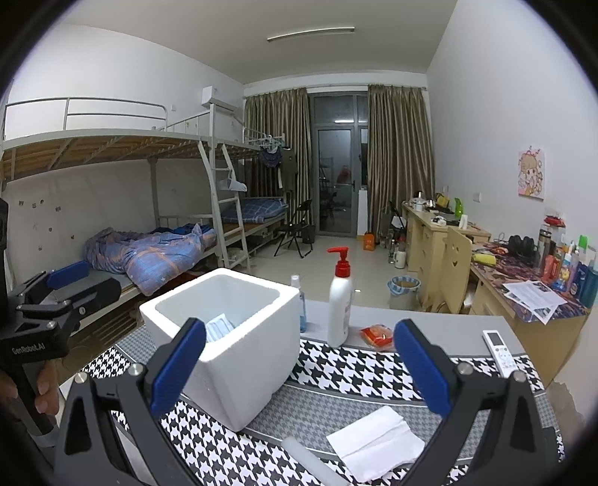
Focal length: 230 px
deeper object, point (193, 133) vs point (267, 399): Point (193, 133).
viewer distance to point (199, 341): 10 centimeters.
point (266, 194) camera range: 409 centimeters.
point (159, 173) z-depth: 232 centimeters.
Distance (point (193, 133), point (266, 194)): 178 centimeters.
